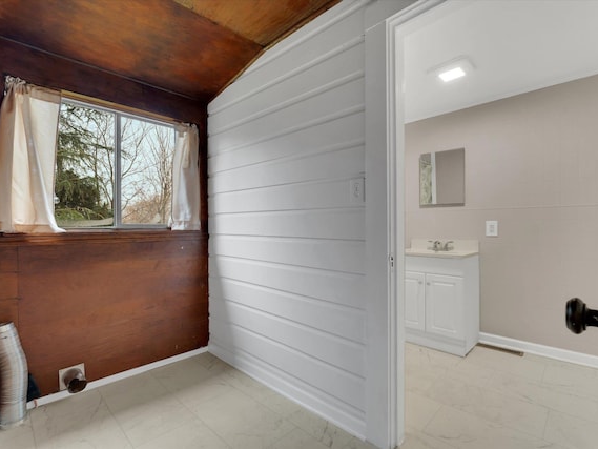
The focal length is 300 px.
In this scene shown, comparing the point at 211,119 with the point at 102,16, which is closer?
the point at 102,16

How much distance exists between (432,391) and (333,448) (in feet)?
2.92

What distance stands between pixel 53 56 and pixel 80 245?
1274mm

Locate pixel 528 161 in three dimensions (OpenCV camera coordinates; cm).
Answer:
(203, -56, 263)

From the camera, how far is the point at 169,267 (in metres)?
2.53

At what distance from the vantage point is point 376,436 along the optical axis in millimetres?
1547

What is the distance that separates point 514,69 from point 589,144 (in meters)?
0.85

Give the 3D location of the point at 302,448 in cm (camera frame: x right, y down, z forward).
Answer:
(2, 116, 155)

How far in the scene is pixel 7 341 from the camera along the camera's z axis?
5.72 ft

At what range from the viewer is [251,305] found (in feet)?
7.60

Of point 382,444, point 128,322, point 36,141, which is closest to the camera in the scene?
point 382,444

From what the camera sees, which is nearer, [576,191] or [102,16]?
[102,16]

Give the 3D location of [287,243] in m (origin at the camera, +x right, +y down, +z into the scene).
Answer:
(-0.08, 0.13, 2.02)

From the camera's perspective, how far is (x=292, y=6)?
1.79 m

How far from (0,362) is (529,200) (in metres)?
3.98

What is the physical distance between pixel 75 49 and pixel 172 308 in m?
1.99

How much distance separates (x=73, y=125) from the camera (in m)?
2.15

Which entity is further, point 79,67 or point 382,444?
point 79,67

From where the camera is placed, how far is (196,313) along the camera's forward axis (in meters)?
2.70

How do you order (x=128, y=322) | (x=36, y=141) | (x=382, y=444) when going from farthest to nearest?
(x=128, y=322) > (x=36, y=141) > (x=382, y=444)

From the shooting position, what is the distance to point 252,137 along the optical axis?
2.28 metres

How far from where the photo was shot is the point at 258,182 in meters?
2.24

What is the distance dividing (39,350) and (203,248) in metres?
1.28
